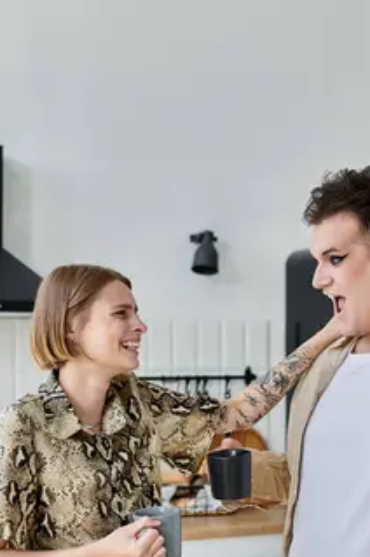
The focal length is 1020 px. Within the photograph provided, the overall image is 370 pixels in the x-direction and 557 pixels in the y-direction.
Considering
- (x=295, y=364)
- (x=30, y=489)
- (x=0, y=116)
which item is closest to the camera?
(x=30, y=489)

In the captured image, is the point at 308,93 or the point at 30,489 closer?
the point at 30,489

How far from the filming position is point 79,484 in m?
1.80

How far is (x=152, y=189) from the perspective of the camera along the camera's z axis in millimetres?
3898

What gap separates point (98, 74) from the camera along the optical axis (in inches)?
152

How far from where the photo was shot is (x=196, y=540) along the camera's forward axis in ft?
10.3

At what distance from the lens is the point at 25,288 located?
3411 mm

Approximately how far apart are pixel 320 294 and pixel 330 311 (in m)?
0.08

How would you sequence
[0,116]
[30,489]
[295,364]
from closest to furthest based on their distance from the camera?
[30,489] < [295,364] < [0,116]

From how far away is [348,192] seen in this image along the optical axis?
1.93 metres

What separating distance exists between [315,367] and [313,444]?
0.60 feet

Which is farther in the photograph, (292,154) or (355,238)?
(292,154)

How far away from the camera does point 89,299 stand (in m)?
1.86

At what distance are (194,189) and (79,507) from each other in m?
2.29

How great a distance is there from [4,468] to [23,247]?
2.02 metres

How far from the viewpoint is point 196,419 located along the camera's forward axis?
2.11 metres

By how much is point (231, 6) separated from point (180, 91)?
0.41 m

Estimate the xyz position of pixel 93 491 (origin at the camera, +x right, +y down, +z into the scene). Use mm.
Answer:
(-164, 380, 1807)

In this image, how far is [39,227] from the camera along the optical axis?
374 centimetres

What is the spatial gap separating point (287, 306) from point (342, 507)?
2.18m

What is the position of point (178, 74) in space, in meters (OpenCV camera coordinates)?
(-0.02, -0.77, 3.96)

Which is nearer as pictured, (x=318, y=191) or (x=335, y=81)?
(x=318, y=191)

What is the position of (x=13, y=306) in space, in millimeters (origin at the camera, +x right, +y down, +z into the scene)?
(-560, 93, 3364)
